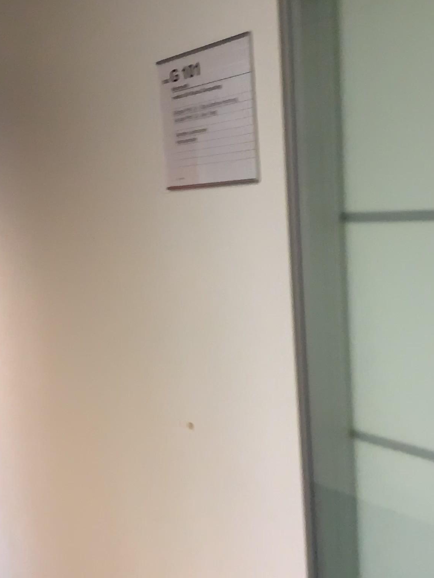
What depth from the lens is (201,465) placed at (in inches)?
43.8

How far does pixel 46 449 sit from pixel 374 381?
95 centimetres

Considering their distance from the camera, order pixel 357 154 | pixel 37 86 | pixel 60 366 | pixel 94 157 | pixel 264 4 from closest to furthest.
pixel 264 4
pixel 357 154
pixel 94 157
pixel 37 86
pixel 60 366

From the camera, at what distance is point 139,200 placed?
1.12 m

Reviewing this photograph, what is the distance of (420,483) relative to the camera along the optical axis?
3.03 feet

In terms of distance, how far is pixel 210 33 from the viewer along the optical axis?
925mm

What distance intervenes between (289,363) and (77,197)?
619mm

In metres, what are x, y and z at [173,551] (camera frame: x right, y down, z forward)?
(-0.09, 0.52, 1.22)

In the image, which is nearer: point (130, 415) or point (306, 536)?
point (306, 536)

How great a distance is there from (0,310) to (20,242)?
0.79 ft

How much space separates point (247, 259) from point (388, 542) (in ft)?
1.65

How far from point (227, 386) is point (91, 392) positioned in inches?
17.5

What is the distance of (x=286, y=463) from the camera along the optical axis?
957 millimetres

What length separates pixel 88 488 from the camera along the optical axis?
1.43 meters

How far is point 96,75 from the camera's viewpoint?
3.80ft

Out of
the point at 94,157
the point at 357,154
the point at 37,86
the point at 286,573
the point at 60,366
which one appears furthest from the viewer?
the point at 60,366

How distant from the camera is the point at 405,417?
0.92 m

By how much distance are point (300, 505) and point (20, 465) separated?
39.9 inches

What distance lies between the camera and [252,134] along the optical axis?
0.90 meters

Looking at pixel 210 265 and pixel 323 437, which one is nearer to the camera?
pixel 323 437

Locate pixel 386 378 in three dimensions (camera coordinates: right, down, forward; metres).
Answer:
(0.26, 0.14, 0.93)

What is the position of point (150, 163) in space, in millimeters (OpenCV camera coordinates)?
(-119, -227, 1084)

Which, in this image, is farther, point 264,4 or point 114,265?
point 114,265
